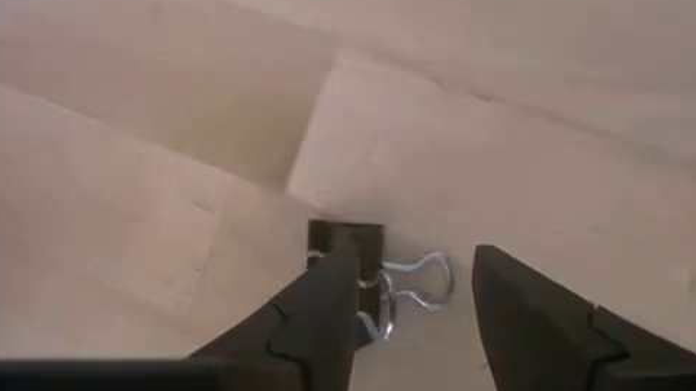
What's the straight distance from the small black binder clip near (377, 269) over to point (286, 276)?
Around 0.027 metres.
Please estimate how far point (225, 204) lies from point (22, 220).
Around 0.069 metres.
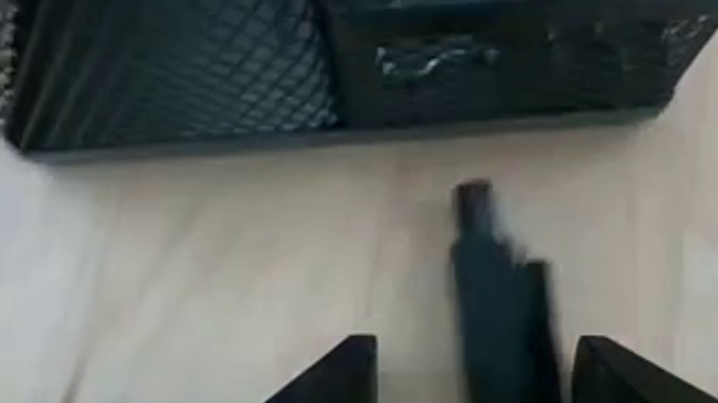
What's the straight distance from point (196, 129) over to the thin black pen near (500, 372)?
Around 0.061 metres.
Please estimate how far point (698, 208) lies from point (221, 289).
Around 0.078 metres.
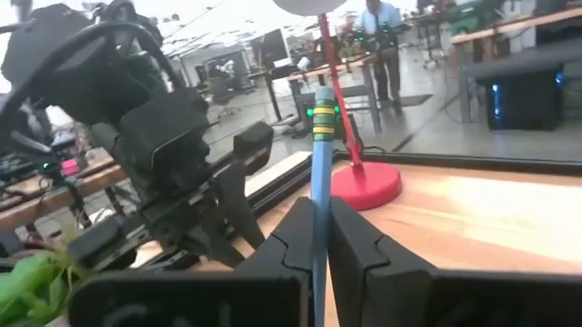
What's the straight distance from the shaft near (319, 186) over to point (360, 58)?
Around 3.569 metres.
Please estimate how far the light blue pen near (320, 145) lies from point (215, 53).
Around 4.396 metres.
